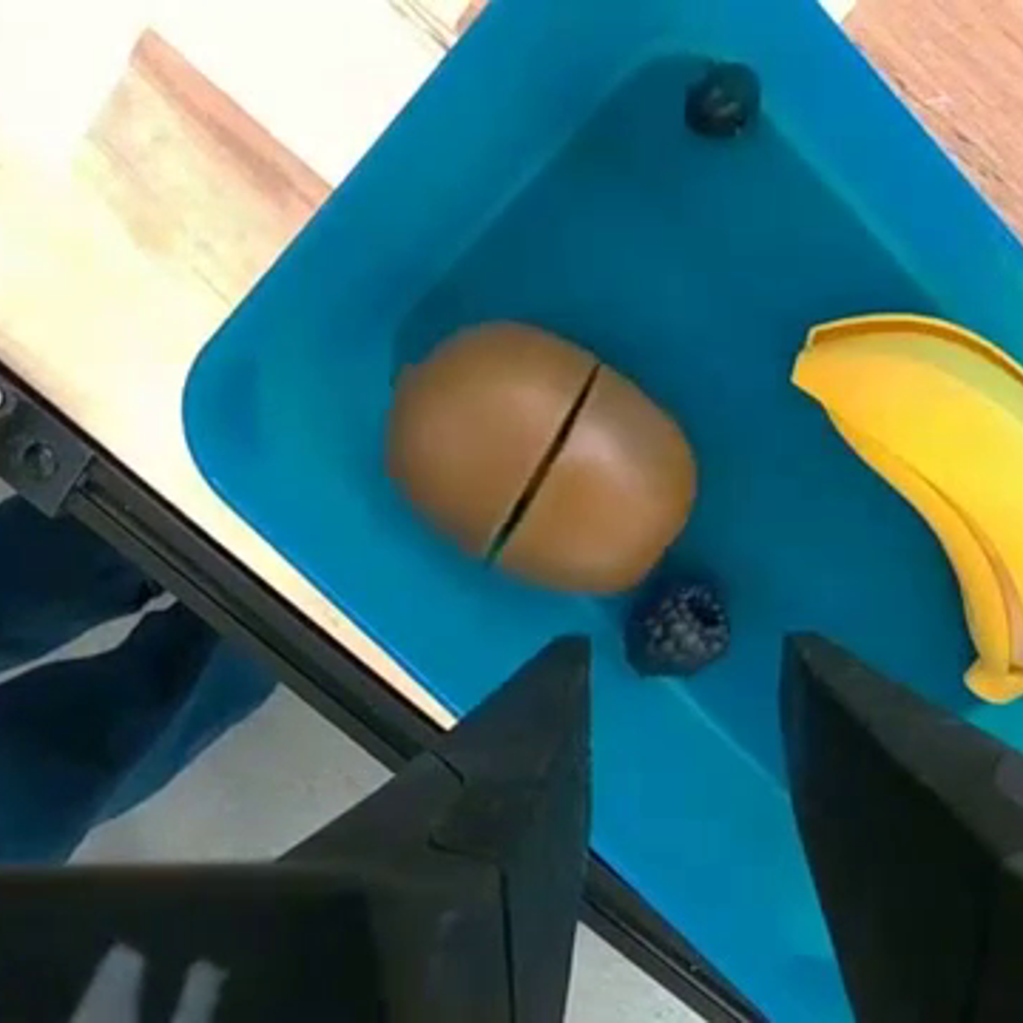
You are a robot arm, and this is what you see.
**Numbering them 1 and 2 from the right in this photo, which gets number 1, the dark berry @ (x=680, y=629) or the yellow banana?**
the yellow banana

**Which way would a fan aimed from the yellow banana at the dark berry push the air, left or right as seen by the camera?**
left

**If you slide a card upward over the picture from the bottom, which of the yellow banana or the dark berry disappears later?**
the yellow banana

